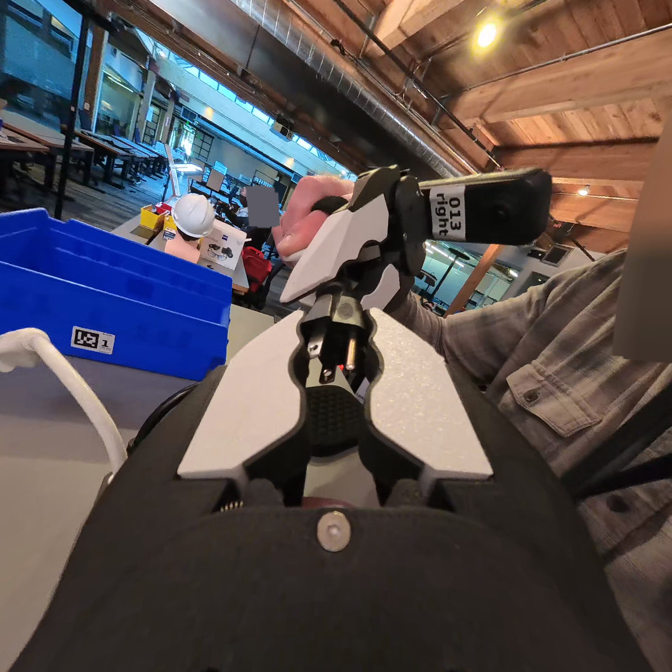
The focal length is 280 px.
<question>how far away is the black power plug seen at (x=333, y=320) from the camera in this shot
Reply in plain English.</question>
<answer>Depth: 11.4 centimetres.</answer>
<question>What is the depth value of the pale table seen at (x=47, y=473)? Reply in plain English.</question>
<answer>It's 23.2 centimetres away.</answer>
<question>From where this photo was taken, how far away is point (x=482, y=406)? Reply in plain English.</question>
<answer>Roughly 7.8 centimetres.</answer>
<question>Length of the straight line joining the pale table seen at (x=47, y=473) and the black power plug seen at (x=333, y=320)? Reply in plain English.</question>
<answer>Around 29.0 centimetres, point to point.</answer>
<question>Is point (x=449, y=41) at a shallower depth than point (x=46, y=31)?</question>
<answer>Yes.</answer>
